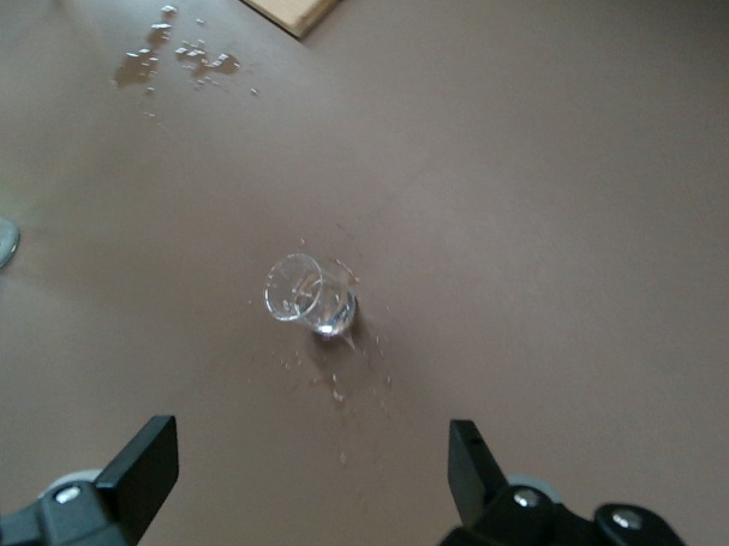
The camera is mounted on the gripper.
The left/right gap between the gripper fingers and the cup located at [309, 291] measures 1.8 cm to the left.
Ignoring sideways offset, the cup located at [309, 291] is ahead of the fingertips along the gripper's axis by 21.7 cm.
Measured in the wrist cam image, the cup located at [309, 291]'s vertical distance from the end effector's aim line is 1.0 cm up.
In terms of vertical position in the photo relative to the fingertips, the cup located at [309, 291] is further up.
